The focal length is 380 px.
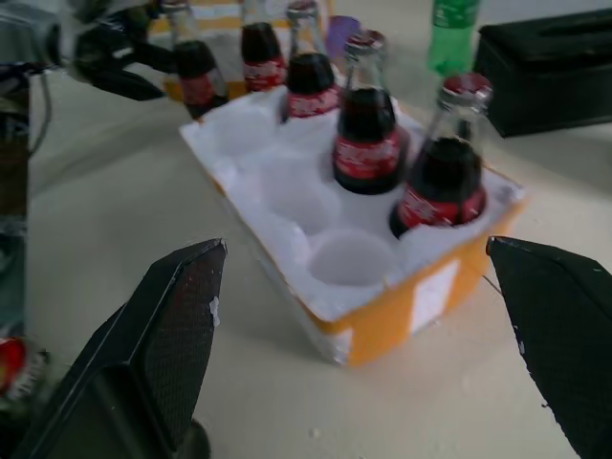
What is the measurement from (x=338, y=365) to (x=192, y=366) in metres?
0.24

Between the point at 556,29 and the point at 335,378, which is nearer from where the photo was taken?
the point at 335,378

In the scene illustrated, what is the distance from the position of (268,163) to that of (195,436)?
219mm

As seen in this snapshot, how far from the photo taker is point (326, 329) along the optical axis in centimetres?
21.4

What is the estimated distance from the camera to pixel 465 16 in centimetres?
51.1

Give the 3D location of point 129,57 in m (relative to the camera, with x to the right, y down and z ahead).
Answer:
(-0.191, -0.190, 0.418)

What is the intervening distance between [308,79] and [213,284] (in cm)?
29.1

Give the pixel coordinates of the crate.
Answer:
[382, 316]

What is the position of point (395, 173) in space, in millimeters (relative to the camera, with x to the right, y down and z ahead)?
(75, -43, 301)

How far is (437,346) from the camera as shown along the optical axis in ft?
0.97

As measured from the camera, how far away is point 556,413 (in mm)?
72

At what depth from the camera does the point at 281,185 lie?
32.8 cm

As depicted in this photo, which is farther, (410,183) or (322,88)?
(322,88)

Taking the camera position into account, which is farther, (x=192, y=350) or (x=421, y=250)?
(x=421, y=250)

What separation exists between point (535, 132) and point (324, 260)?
0.36 metres

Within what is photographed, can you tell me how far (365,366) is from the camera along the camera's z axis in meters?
0.29

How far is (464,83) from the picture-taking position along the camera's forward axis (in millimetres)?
212

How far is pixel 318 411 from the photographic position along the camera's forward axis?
0.28 metres
